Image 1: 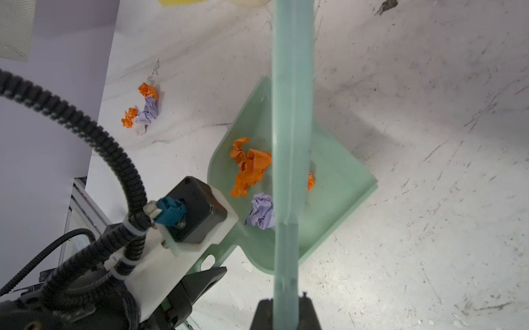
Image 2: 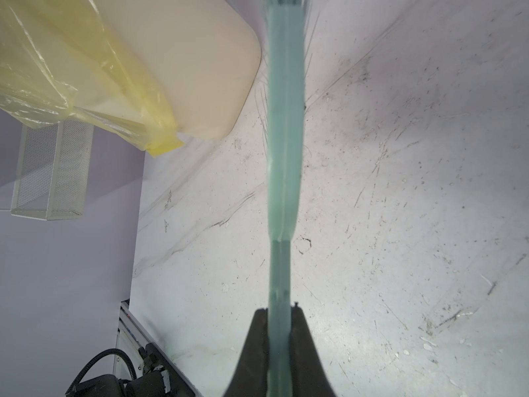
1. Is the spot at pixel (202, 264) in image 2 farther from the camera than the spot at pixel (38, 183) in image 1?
no
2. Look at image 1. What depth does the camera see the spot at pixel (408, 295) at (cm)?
around 20.6cm
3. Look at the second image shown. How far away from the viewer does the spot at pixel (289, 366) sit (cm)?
around 7.4cm
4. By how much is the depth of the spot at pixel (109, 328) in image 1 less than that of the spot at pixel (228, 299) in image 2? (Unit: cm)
19.3cm
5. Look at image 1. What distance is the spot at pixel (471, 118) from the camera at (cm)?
around 18.5cm
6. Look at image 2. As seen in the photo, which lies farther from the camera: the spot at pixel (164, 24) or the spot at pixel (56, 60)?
the spot at pixel (164, 24)
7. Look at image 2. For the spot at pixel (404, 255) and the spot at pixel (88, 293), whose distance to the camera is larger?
the spot at pixel (88, 293)
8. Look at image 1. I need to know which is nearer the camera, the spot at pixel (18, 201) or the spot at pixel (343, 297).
the spot at pixel (343, 297)
